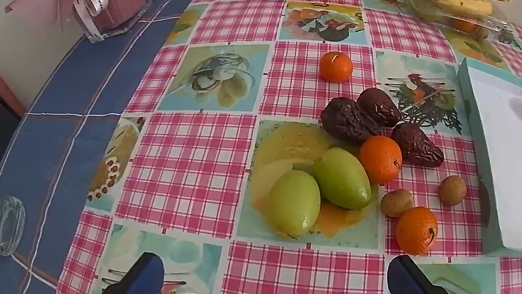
grip width for the smooth green oval fruit at [294, 196] - 3.6 centimeters
the smooth green oval fruit at [294, 196] distance from lens - 18.2 centimeters
estimated depth of the orange at [379, 154] - 19.1 centimeters
est. distance the smooth green oval fruit at [294, 196] to the orange at [379, 154] - 7.2 centimeters
